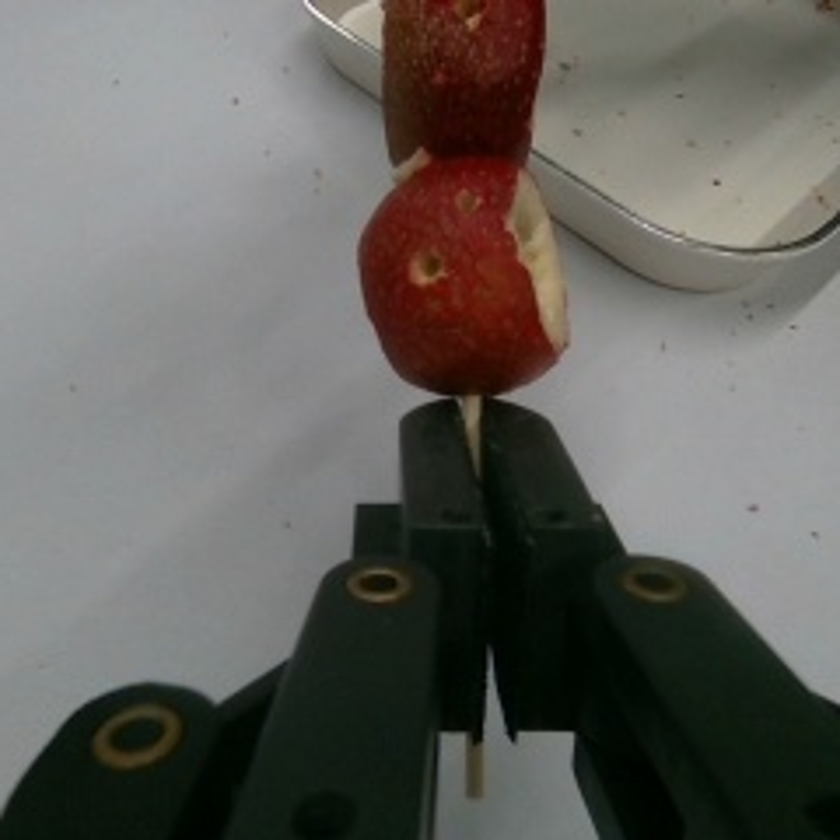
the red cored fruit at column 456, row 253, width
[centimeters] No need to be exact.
2 cm
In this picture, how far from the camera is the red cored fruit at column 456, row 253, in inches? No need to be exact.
3 in
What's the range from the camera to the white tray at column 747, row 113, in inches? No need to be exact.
8 in
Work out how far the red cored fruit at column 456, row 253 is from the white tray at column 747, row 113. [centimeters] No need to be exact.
17 cm
